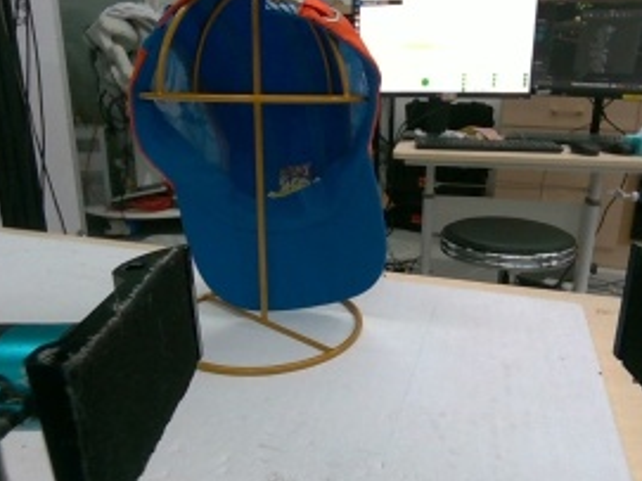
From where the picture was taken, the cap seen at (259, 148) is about 14.7in away.
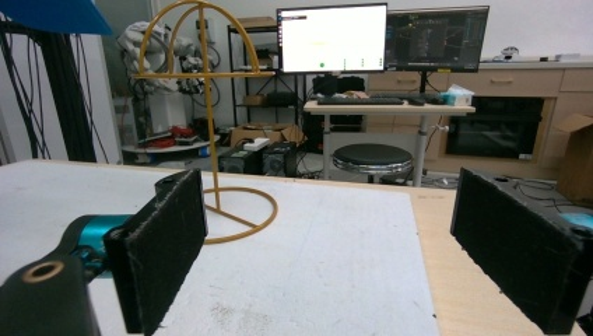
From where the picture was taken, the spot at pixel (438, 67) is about 64.9in away.
